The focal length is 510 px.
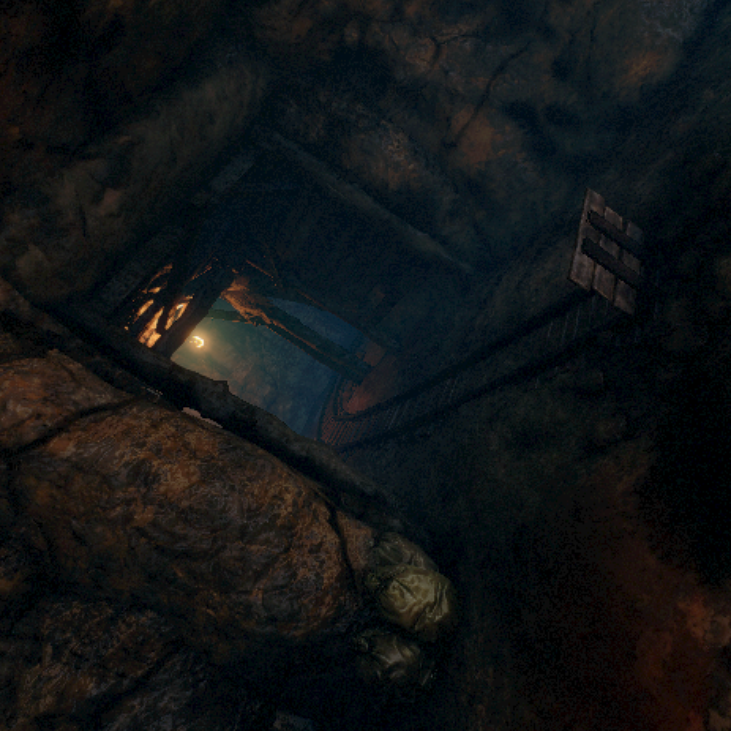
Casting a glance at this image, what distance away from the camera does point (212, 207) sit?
681cm

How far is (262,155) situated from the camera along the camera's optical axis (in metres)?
7.71

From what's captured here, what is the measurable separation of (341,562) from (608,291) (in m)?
3.10

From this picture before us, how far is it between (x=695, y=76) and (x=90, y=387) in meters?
7.00

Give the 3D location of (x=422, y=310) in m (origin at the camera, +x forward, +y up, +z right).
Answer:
(10.25, 1.15, 1.12)

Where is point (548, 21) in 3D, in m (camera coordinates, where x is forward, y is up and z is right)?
(6.77, 4.78, 2.52)

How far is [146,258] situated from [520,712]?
5672 mm

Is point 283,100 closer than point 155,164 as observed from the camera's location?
No

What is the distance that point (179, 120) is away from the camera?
230 inches

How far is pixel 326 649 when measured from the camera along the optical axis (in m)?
4.36

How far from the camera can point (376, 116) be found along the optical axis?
7847 millimetres

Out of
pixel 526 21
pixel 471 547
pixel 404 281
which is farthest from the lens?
pixel 404 281

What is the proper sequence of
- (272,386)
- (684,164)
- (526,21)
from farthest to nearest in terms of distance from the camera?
(272,386) → (526,21) → (684,164)

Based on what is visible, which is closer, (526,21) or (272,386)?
(526,21)

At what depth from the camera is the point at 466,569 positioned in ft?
14.3

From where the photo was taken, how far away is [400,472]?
6.99 metres

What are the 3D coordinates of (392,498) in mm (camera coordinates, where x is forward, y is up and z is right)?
(5801, -1457, 281)

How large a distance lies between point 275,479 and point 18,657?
227 cm

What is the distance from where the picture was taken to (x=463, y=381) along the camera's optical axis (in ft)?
21.5

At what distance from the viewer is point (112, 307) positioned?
5559mm

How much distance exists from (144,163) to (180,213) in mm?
1071

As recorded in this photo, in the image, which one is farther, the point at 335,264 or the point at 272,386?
the point at 272,386

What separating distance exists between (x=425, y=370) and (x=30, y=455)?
5999mm
